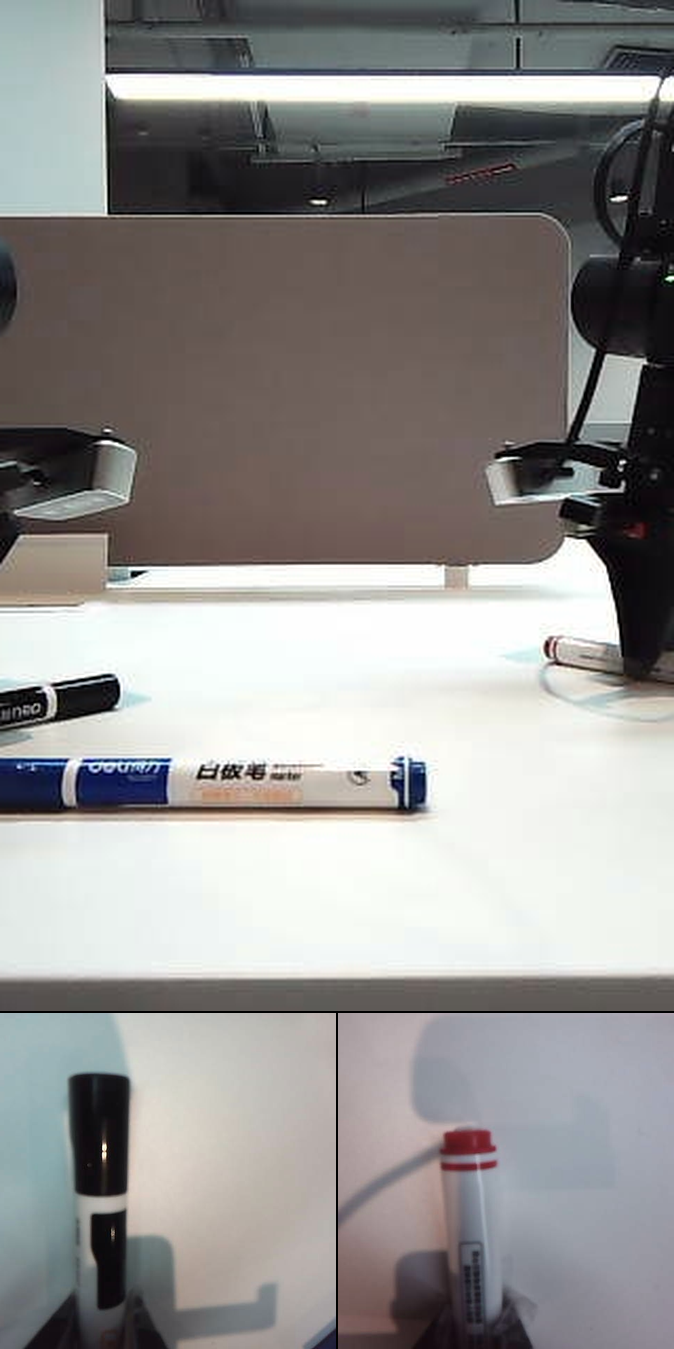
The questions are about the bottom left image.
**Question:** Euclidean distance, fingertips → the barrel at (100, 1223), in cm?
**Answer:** 3.0 centimetres

